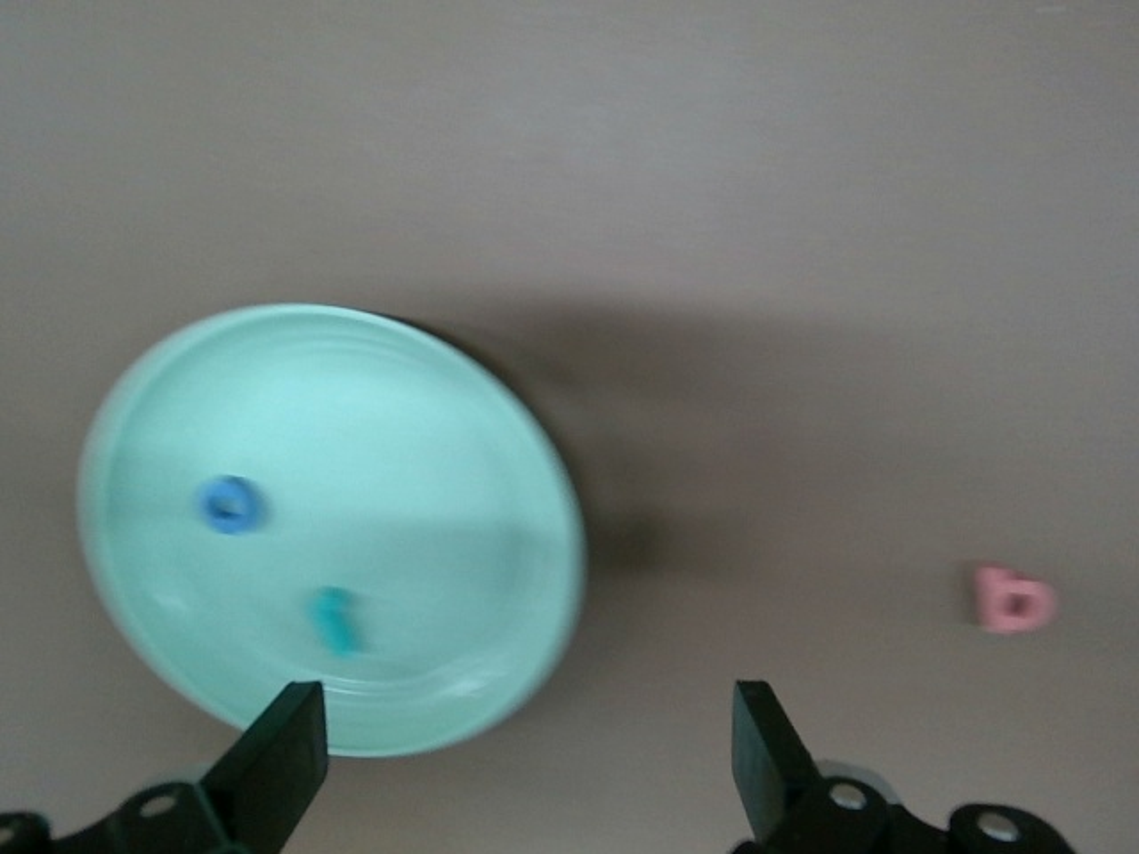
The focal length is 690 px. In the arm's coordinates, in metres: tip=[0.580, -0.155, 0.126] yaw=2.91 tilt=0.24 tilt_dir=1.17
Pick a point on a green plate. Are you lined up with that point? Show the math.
Green plate: pixel (323, 499)
Spot straight below the gripper: (559, 508)
Offset right in the image: about -0.101 m
Offset up in the image: about -0.005 m
Image right, in the arm's axes = (cos(yaw), sin(yaw)) = (cos(2.91), sin(2.91)) = (-0.973, 0.230)
Image up, in the arm's axes = (-sin(yaw), cos(yaw)) = (-0.230, -0.973)
Move = offset right * image right + offset up * image up = -0.101 * (-0.973, 0.230) + (-0.005) * (-0.230, -0.973) = (0.099, -0.018) m
Target = tip + move = (0.580, -0.155) + (0.099, -0.018) = (0.679, -0.173) m
Distance to move = sqrt(0.099^2 + (-0.018)^2) = 0.101 m
Lined up (within 0.02 m)? 0.101 >= 0.02, so no
